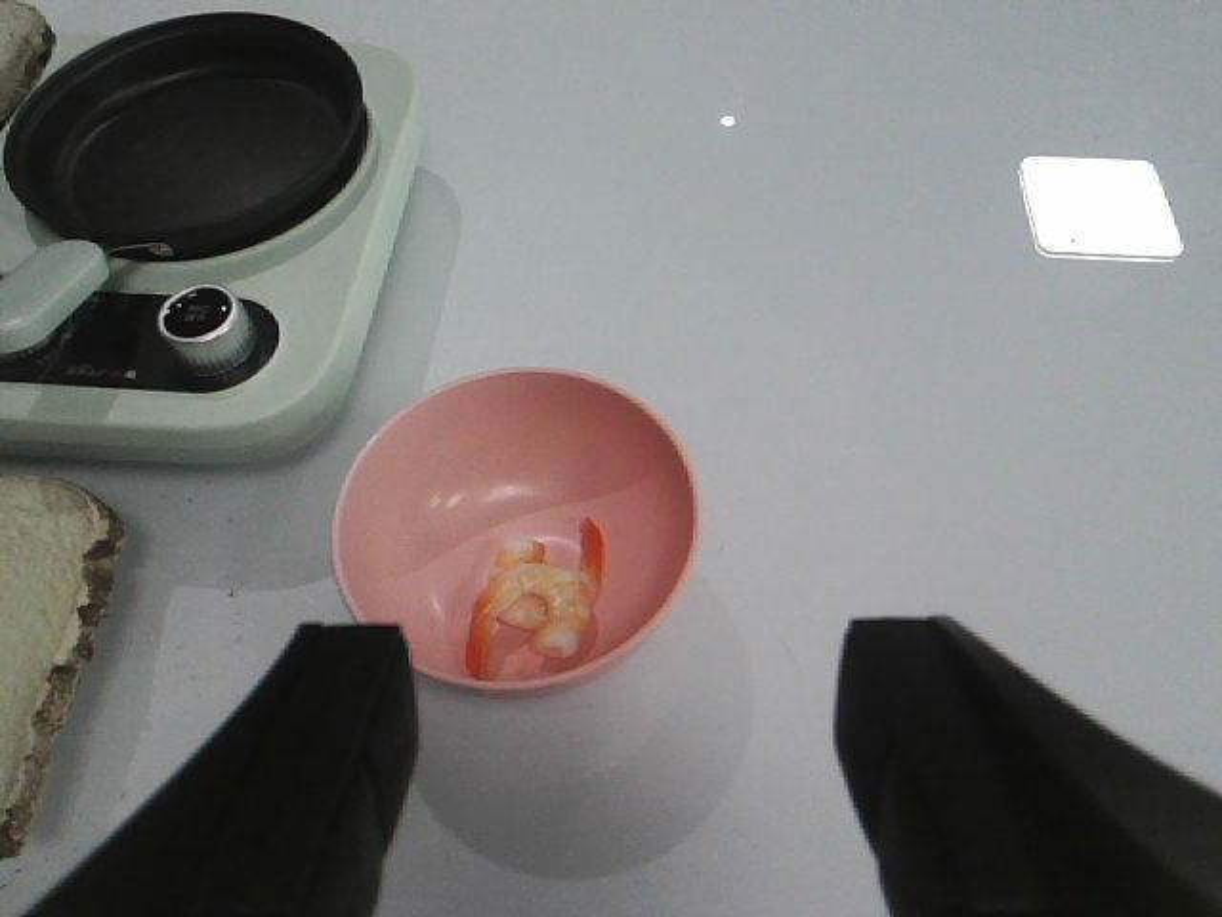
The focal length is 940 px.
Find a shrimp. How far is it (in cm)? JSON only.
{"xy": [537, 597], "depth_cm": 36.7}
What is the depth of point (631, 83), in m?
0.589
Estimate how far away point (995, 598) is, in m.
0.383
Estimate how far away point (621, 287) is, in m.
0.489
